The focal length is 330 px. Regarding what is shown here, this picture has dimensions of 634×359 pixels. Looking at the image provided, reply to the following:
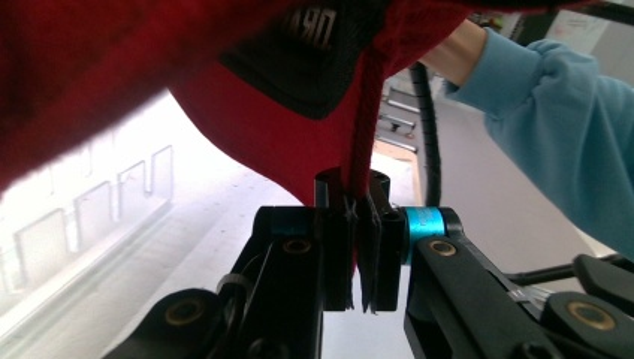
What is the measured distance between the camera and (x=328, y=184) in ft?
0.319

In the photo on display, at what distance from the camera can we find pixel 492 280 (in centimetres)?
6.1

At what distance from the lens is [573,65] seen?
23.7 cm

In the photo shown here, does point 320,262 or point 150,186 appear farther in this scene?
point 150,186

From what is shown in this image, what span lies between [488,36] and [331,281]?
9.68 inches

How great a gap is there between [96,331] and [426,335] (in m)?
0.231

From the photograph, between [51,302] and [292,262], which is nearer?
[292,262]

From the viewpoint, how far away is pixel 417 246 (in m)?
0.072

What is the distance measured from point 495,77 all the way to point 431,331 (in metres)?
0.242

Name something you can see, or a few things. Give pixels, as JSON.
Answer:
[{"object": "clear plastic rack", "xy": [91, 217]}, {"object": "red fabric", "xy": [112, 68]}]

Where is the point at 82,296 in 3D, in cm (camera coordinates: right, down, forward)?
(-16.7, 8.4, 23.0)

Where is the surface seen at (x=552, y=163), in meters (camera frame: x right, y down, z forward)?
(0.191, -0.013, 0.261)

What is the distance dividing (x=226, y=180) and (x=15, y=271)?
0.737 ft

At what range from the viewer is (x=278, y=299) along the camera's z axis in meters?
0.057

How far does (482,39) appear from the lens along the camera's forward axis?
0.245m

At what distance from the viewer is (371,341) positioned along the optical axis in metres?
0.254

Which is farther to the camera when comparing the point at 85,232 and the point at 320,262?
the point at 85,232

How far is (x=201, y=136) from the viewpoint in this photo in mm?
477
